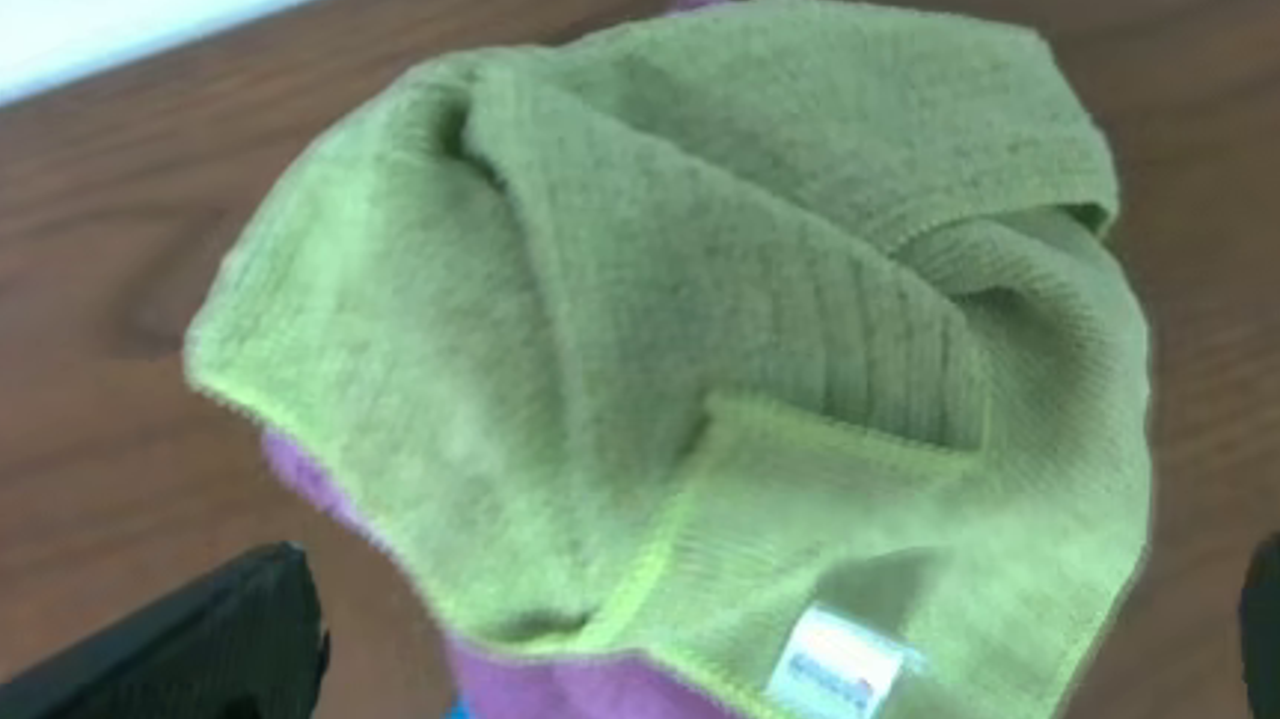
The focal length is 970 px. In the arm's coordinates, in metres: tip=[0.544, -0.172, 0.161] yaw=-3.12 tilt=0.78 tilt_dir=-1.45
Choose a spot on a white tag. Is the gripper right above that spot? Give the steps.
White tag: at (841, 664)
Going straight down, the gripper lands at: (807, 615)
Error right in the image ≈ 0.006 m
Error up in the image ≈ -0.008 m
Image right, in the arm's axes = (cos(yaw), sin(yaw)) = (cos(-3.12), sin(-3.12)) = (-1.000, -0.022)
Image up, in the arm's axes = (-sin(yaw), cos(yaw)) = (0.022, -1.000)
Move = error right × image right + error up × image up = 0.006 × (-1.000, -0.022) + (-0.008) × (0.022, -1.000) = (-0.006, 0.008) m
Goal = tip + move = (0.544, -0.172) + (-0.006, 0.008) = (0.538, -0.164) m
Length of the move = √((-0.006)² + 0.008²) = 0.010 m
Lined up (within 0.02 m)? 0.010 < 0.02, so yes
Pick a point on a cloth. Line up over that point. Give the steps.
Cloth: at (675, 313)
Going straight down, the gripper lands at: (807, 615)
Error right in the image ≈ -0.019 m
Error up in the image ≈ 0.045 m
Image right, in the arm's axes = (cos(yaw), sin(yaw)) = (cos(-3.12), sin(-3.12)) = (-1.000, -0.022)
Image up, in the arm's axes = (-sin(yaw), cos(yaw)) = (0.022, -1.000)
Move = error right × image right + error up × image up = -0.019 × (-1.000, -0.022) + 0.045 × (0.022, -1.000) = (0.020, -0.045) m
Goal = tip + move = (0.544, -0.172) + (0.020, -0.045) = (0.564, -0.217) m
Length of the move = √(0.020² + (-0.045)²) = 0.049 m
Lined up to begin with (within 0.02 m)? 0.049 ≥ 0.02, so no
